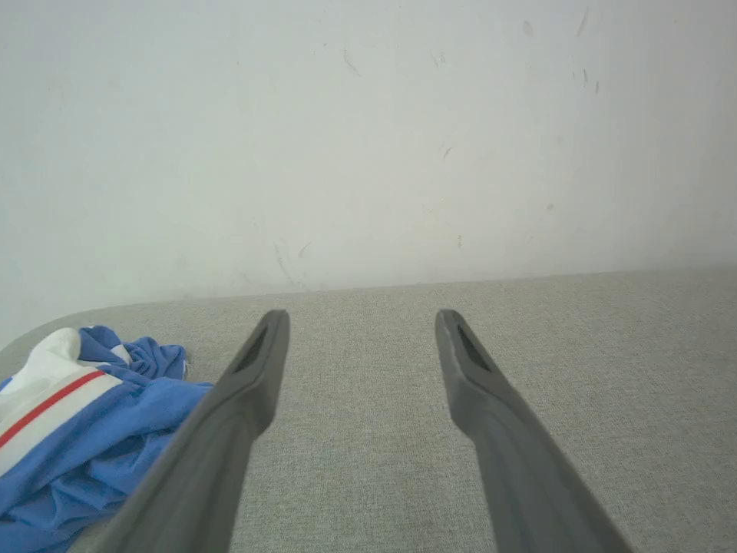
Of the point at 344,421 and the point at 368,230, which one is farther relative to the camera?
the point at 368,230

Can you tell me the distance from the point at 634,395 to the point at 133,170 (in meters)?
0.580

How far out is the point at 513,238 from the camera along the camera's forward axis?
21.55 inches

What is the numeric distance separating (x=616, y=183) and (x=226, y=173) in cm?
52.6

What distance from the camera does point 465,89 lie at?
1.441 feet

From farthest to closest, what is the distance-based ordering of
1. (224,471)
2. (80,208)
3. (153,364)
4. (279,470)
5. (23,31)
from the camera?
(80,208) > (23,31) > (153,364) > (279,470) > (224,471)

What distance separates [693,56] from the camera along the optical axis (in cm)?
42.1

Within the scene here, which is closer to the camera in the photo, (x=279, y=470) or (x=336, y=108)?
(x=279, y=470)

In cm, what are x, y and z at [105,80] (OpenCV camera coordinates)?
(-30.3, -22.5, 42.2)

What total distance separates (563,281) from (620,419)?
212mm

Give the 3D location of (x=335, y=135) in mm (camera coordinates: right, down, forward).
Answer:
(-43, -174, 465)

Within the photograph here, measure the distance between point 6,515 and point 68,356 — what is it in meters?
0.086

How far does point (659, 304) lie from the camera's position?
37.4cm

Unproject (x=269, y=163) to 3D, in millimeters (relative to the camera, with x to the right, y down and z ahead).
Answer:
(-128, -144, 480)

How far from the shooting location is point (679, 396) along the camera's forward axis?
26.5 centimetres

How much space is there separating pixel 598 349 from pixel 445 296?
0.500ft

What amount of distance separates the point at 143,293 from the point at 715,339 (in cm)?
69.9

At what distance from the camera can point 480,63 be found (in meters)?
0.425

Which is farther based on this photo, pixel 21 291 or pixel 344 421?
pixel 21 291

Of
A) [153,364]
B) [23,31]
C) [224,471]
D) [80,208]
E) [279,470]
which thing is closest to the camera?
[224,471]

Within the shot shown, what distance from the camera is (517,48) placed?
0.417 meters

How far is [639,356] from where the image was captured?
304mm

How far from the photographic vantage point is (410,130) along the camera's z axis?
1.522 ft
